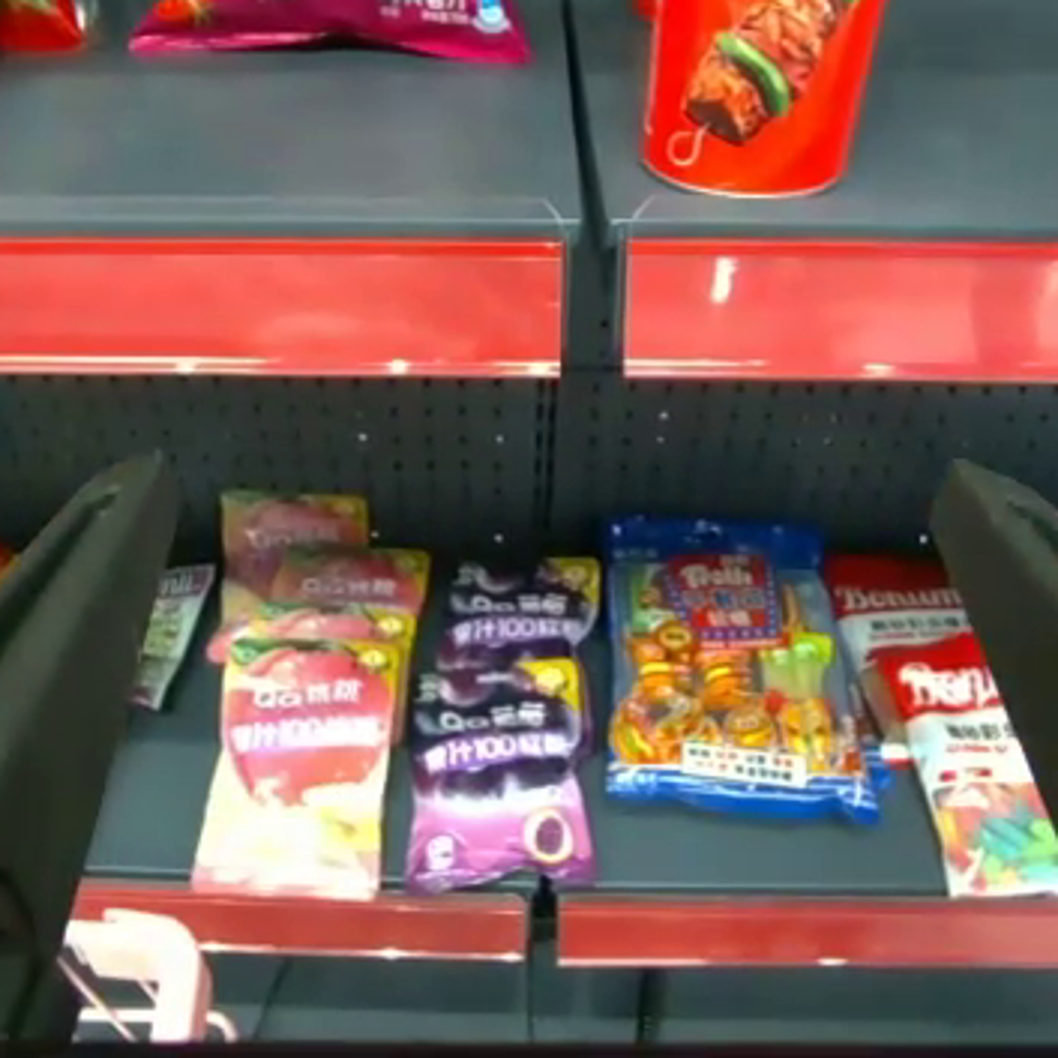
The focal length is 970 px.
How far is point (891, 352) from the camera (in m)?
0.285
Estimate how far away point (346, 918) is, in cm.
56.5
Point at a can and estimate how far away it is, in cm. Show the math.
Position in the image: (765, 40)
Edges: (648, 88), (864, 88)
Apparent span = 864 - 648 = 216 px
Physical span: about 6.4 cm
Distance from the camera = focal length * physical span / apparent span = 970 * 6.4 / 216 = 28.7 cm
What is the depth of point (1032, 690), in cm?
10.1
